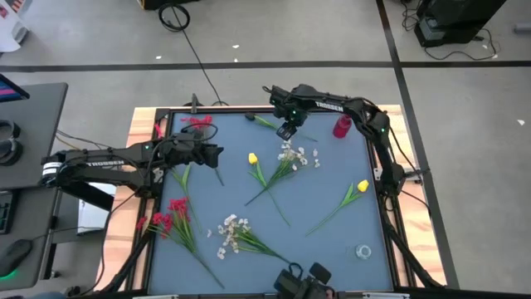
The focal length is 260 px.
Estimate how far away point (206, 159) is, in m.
0.829
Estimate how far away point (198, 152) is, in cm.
84.8
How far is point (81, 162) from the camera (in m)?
0.696
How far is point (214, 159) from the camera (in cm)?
81.7
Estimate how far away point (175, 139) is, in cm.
73.6
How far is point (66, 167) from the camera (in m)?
0.690
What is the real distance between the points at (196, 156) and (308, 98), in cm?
40.0
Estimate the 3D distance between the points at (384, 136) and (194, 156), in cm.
58.3
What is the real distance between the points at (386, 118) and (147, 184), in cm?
79.5
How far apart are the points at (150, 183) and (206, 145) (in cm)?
23.3
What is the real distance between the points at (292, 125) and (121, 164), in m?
0.601
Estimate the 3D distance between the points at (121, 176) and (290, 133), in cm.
60.1
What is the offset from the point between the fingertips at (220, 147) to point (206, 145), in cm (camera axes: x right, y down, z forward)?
-4.7, -0.6, -1.5
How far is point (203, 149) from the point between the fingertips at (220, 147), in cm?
9.4
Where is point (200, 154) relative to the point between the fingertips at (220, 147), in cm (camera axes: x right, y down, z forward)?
-5.0, 2.2, -8.6
